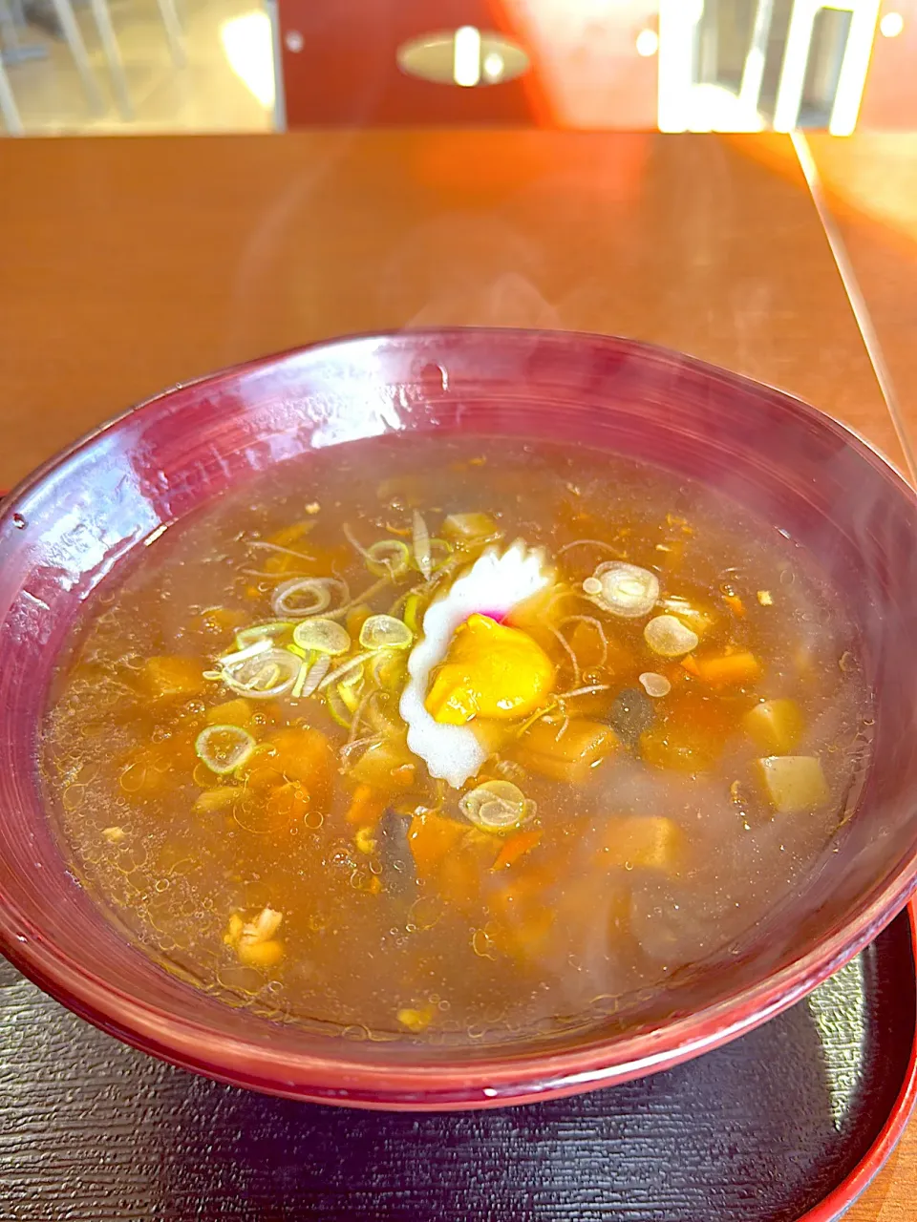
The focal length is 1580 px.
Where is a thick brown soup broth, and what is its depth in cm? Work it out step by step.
Pixel: (507, 755)
Endpoints: (49, 773), (868, 706)
Apparent size = √((868 − 49)² + (773 − 706)²) = 822 px
Real size ≈ 17.2 cm
Depth = focal length × real size ÷ apparent size = 1580 × 17.2 ÷ 822 = 33.1 cm
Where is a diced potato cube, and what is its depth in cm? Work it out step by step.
Pixel: (565, 748)
Endpoints: (514, 753), (618, 743)
Apparent size = √((618 − 514)² + (753 − 743)²) = 104 px
Real size ≈ 2.2 cm
Depth = focal length × real size ÷ apparent size = 1580 × 2.2 ÷ 104 = 33.4 cm
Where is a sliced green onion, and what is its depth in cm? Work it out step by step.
Pixel: (261, 671)
Endpoints: (221, 673), (298, 670)
Apparent size = √((298 − 221)² + (673 − 670)²) = 77 px
Real size ≈ 1.7 cm
Depth = focal length × real size ÷ apparent size = 1580 × 1.7 ÷ 77 = 34.9 cm
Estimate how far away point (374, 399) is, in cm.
39.0
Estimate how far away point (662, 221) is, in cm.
51.1
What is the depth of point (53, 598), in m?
0.348
